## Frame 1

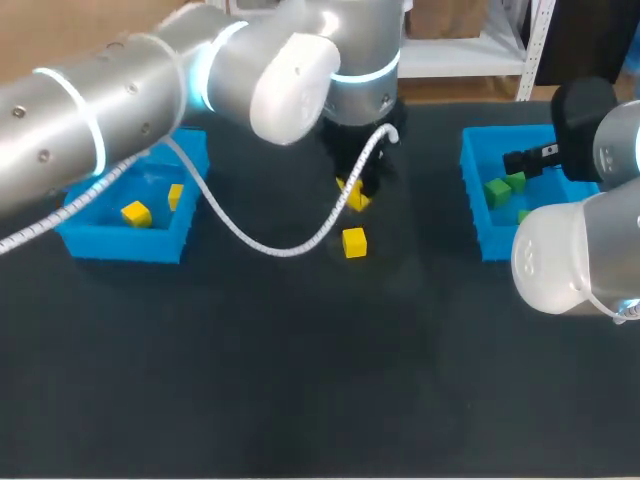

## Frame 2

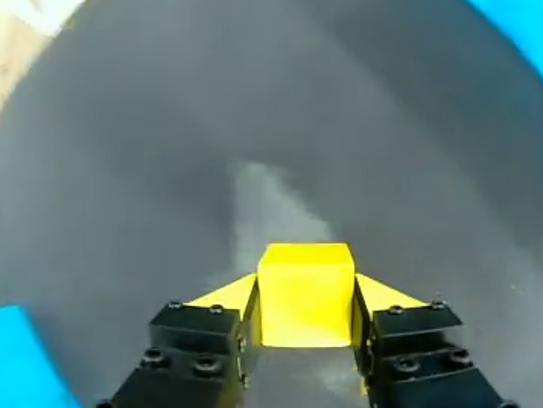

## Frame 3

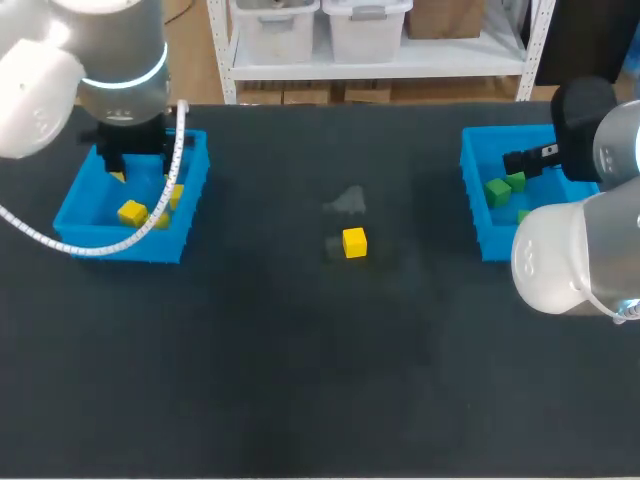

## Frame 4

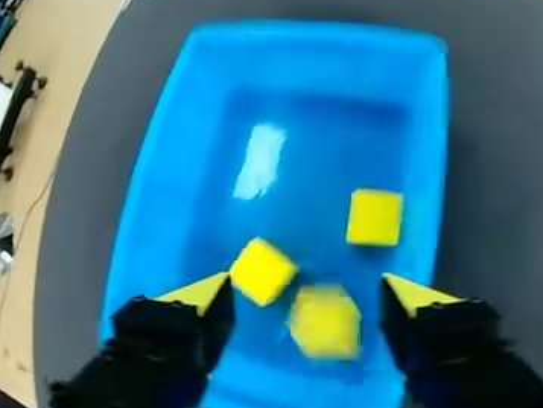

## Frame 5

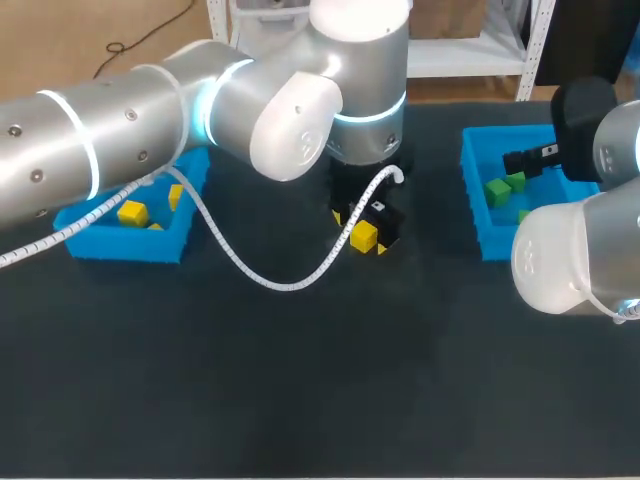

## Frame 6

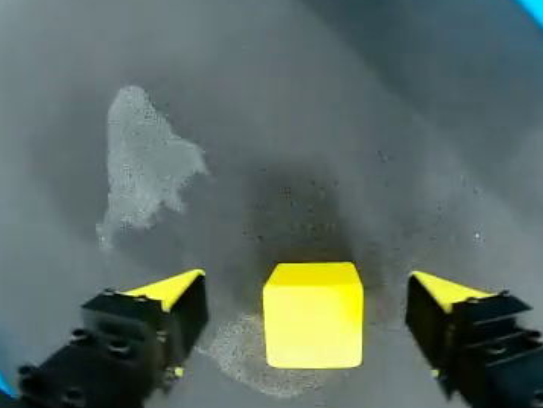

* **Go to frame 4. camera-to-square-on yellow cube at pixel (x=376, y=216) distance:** 192 mm.
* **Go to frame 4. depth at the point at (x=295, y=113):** 237 mm.
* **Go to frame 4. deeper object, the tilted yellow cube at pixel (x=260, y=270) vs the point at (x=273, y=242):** The point at (x=273, y=242).
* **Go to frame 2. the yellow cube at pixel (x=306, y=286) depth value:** 112 mm.
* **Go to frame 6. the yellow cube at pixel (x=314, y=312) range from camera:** 88 mm.
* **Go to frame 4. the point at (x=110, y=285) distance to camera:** 172 mm.
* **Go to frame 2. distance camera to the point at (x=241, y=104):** 175 mm.
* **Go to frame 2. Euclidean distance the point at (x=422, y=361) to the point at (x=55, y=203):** 244 mm.
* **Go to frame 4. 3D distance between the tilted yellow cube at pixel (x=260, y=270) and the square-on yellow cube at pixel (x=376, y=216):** 78 mm.
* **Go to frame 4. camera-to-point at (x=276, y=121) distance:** 240 mm.
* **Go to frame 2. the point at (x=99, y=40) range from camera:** 198 mm.
